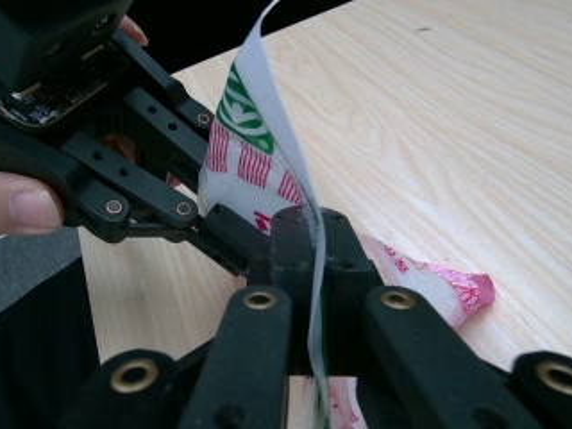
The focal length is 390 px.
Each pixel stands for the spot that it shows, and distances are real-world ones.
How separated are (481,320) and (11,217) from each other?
8.92 inches

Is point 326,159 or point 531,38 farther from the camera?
point 531,38

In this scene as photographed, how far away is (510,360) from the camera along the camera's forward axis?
0.20 m

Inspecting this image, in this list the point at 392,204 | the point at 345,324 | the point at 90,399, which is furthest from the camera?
the point at 392,204

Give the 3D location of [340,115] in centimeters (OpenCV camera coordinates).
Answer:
(4.7, -8.7, 34.0)

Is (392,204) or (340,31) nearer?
(392,204)

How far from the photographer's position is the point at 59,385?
0.980ft

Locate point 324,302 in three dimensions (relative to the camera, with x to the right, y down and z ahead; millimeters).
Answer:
(8, 18, 79)

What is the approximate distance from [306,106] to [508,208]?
186mm

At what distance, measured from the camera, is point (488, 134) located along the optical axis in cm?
30.1

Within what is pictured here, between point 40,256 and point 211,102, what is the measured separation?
3.268 ft

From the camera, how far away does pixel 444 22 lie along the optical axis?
0.41 m

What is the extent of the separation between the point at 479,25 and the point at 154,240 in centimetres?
37.6

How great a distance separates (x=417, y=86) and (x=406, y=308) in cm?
32.4

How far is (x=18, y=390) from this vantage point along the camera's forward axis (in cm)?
29.4

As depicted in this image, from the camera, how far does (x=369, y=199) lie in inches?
10.96

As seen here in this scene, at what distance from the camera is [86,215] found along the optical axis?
13.4 centimetres

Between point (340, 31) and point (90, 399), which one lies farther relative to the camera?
point (340, 31)

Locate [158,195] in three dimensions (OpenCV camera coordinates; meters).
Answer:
(-0.045, -0.007, 0.135)

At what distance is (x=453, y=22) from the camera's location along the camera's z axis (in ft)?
1.33

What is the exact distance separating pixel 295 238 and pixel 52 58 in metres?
0.10

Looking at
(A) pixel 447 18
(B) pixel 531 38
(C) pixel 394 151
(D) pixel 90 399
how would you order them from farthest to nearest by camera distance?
1. (A) pixel 447 18
2. (B) pixel 531 38
3. (C) pixel 394 151
4. (D) pixel 90 399

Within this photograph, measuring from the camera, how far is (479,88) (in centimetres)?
33.5
